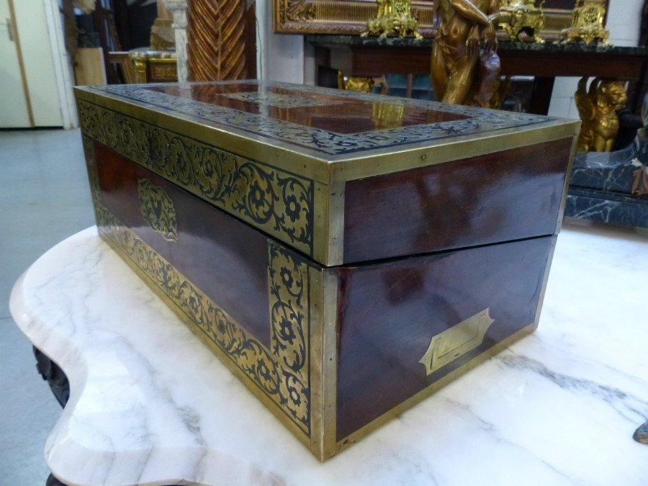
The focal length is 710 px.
Tell me the distance between the camera and the brass handle plate.

653mm

